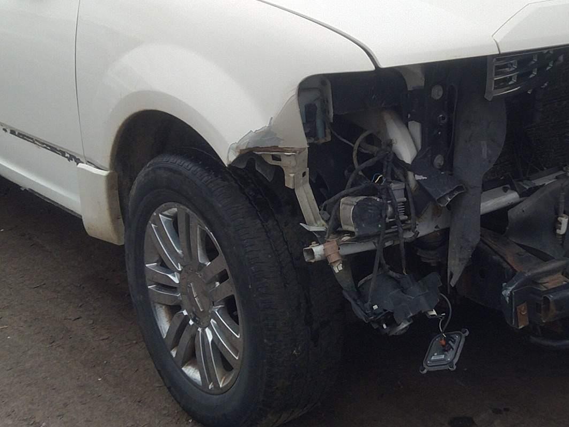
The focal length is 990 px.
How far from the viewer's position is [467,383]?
345 centimetres

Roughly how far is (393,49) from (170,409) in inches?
66.3

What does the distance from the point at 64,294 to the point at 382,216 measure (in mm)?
2349

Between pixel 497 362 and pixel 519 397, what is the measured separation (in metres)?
0.26

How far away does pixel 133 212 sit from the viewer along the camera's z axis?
3.27 meters

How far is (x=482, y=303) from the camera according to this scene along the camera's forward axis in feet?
9.28

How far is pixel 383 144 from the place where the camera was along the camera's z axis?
2657 mm

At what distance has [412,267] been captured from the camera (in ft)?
9.37

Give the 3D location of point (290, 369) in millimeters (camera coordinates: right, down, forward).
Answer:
(20, 451, 2877)

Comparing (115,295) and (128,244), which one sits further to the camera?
(115,295)

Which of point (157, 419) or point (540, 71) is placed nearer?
point (540, 71)

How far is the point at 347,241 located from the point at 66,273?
246 centimetres

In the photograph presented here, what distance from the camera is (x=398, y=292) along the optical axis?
106 inches

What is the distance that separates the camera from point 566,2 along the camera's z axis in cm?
256

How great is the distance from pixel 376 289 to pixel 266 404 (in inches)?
21.0

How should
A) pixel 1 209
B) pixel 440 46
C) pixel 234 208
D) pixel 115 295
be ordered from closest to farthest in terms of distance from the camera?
pixel 440 46 → pixel 234 208 → pixel 115 295 → pixel 1 209

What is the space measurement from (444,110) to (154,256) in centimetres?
114

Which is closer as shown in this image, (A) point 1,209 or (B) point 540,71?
(B) point 540,71

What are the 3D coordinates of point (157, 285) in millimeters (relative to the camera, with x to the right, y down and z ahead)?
(-415, 235, 3314)

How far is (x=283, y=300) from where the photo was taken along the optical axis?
2.79m

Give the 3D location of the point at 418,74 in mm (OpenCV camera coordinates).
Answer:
(352, -365, 2552)

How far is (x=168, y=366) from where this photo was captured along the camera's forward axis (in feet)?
11.0

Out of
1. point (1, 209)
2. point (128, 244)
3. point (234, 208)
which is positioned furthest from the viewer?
point (1, 209)
